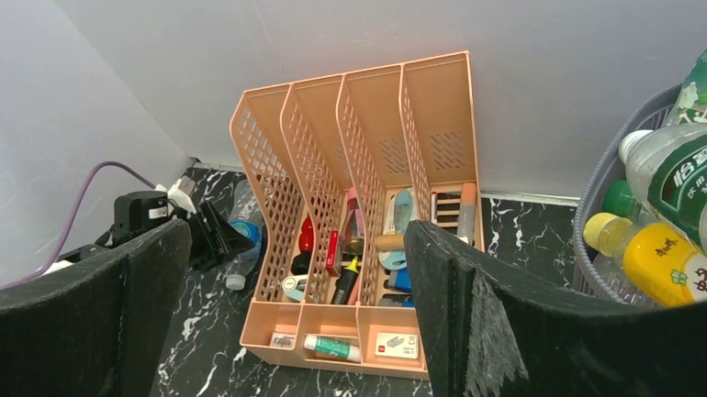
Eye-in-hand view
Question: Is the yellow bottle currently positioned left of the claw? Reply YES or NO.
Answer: NO.

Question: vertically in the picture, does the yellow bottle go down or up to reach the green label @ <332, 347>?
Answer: Down.

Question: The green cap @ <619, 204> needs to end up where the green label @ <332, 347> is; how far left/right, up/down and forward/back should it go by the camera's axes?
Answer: Left: 20.4 cm, down: 20.8 cm, forward: 24.8 cm.

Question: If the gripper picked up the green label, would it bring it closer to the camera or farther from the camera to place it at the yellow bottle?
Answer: Closer.

